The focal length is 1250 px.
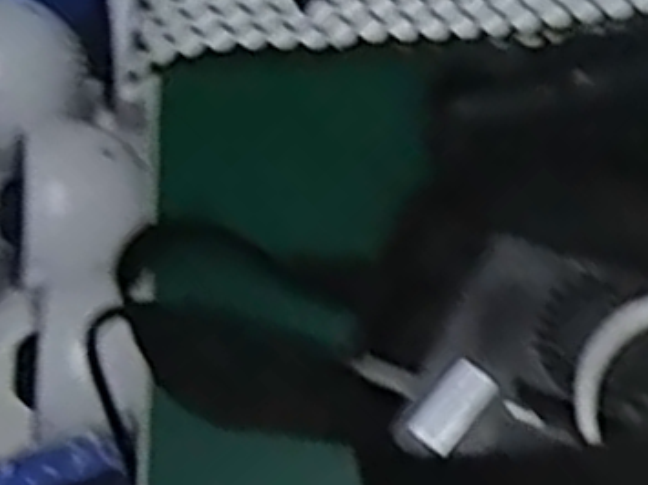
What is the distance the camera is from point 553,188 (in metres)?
0.380

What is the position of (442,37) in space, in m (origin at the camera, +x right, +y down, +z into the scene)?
(0.042, -0.073, 0.447)

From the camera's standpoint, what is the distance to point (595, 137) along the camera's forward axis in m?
0.397

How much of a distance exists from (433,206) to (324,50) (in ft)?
0.310

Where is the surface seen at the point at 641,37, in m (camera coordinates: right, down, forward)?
(0.111, -0.072, 0.434)

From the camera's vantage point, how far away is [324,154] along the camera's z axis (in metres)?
0.408

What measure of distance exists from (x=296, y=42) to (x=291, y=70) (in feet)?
0.055

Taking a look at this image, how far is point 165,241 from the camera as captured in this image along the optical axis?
0.400 meters

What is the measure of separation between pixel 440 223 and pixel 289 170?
0.196 feet

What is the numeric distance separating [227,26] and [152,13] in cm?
3.0

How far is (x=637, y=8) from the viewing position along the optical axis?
17.50 inches

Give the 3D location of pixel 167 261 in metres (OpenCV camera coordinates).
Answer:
(-0.049, 0.006, 0.400)

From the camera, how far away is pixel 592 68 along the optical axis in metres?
0.426

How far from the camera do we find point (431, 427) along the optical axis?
33.4 cm

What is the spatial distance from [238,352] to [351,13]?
13.9 centimetres

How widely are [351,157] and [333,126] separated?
0.015 m

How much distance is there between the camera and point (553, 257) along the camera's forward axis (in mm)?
361

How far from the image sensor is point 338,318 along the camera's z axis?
0.375 metres
